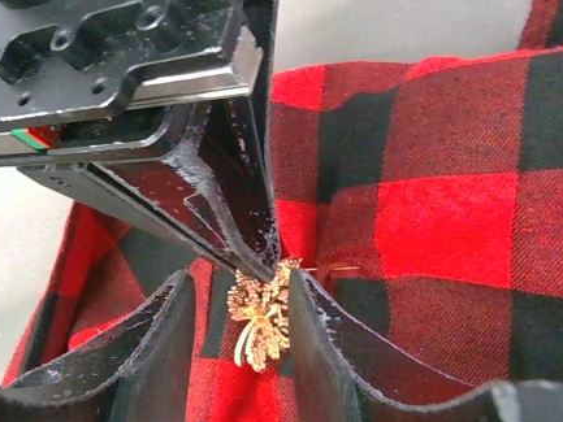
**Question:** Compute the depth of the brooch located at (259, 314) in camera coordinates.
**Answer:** 16.4 cm.

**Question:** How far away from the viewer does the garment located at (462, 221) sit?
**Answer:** 14.9 cm.

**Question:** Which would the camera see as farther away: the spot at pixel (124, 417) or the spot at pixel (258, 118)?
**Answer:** The spot at pixel (258, 118).

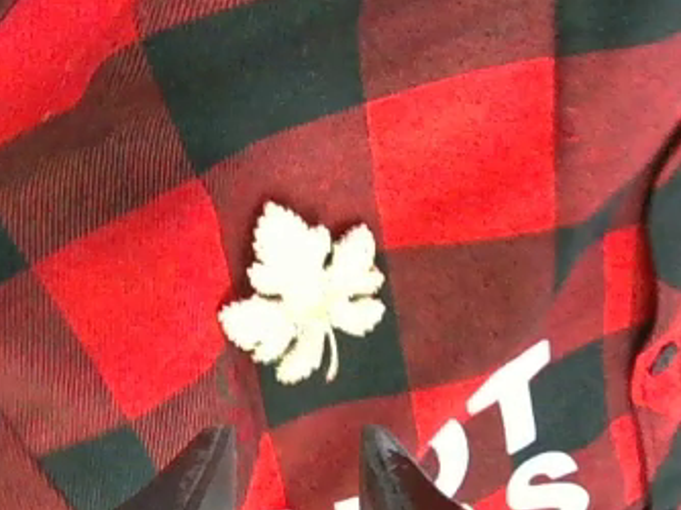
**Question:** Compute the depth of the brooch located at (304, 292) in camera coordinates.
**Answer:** 18.1 cm.

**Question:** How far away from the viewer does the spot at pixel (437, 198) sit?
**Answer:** 17.9 cm.

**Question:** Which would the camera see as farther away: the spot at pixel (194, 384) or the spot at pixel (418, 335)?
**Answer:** The spot at pixel (418, 335).

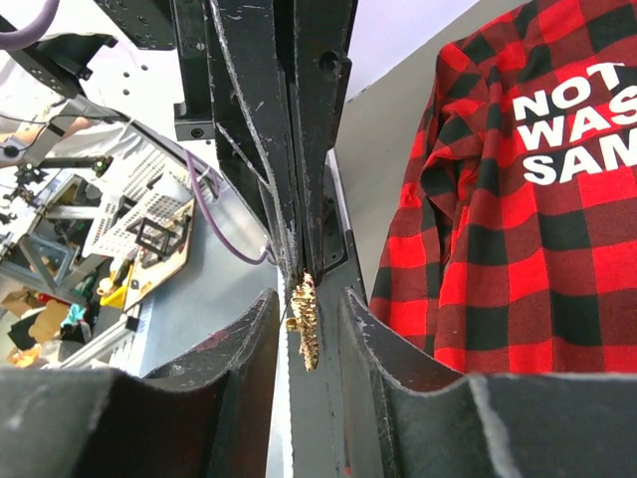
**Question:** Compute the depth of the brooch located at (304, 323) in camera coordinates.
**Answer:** 13.7 cm.

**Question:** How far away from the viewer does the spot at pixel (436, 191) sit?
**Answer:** 42.4 cm.

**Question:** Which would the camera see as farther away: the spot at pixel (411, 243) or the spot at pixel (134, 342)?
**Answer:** The spot at pixel (134, 342).

